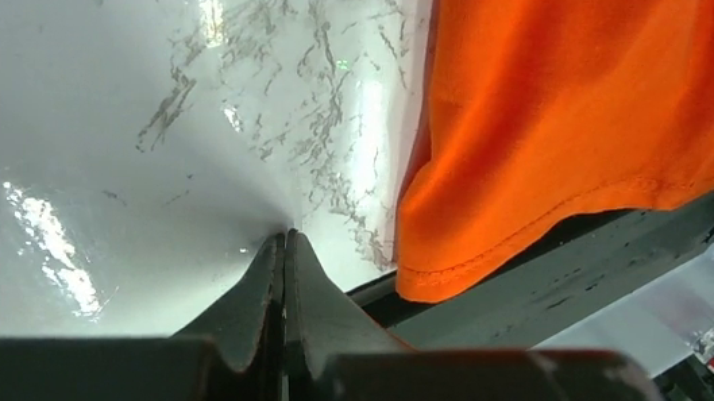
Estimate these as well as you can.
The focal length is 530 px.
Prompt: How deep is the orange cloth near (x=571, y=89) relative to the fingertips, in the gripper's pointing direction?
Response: About 0.9 in.

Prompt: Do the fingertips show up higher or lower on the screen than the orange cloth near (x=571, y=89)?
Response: Lower.

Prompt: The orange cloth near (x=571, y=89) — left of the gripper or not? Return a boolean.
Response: False

